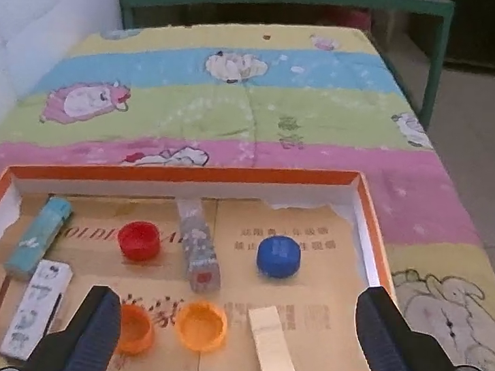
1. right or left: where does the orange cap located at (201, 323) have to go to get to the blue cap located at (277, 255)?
right
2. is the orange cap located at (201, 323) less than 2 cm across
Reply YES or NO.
NO
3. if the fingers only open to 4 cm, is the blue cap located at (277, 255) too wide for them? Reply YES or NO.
NO
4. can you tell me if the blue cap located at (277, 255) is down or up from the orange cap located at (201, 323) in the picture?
up
